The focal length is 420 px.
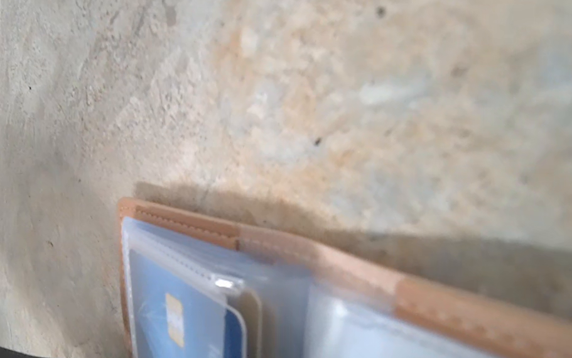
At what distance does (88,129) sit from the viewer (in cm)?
16.7

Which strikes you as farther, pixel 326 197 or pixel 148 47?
pixel 148 47

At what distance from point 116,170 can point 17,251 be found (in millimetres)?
193

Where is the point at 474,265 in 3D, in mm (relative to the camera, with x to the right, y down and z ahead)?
(26, 12, 67)

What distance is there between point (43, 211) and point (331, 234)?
0.199m

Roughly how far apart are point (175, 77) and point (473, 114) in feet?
0.260

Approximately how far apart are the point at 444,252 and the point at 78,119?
15.8 cm

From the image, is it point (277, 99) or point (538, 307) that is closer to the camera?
point (538, 307)

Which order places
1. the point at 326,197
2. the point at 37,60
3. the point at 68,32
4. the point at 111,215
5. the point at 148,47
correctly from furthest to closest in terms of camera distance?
the point at 37,60 → the point at 68,32 → the point at 111,215 → the point at 148,47 → the point at 326,197

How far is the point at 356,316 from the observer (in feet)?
0.241

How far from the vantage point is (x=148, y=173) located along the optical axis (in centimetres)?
13.3

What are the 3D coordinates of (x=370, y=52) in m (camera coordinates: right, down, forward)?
(0.013, -0.018, 0.080)

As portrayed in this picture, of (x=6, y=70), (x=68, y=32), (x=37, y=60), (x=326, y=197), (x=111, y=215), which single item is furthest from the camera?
(x=6, y=70)

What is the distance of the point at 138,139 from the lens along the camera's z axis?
0.451 feet

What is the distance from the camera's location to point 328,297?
3.03 inches

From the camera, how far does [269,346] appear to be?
3.06 inches

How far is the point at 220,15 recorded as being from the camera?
107mm

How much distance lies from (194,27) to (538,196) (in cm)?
8.5

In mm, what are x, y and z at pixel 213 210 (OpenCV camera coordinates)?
(-19, 8, 109)

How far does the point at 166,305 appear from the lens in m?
0.094

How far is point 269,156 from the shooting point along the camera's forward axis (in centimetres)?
9.6

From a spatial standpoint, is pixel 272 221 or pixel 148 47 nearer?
pixel 272 221

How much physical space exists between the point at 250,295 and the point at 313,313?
12mm
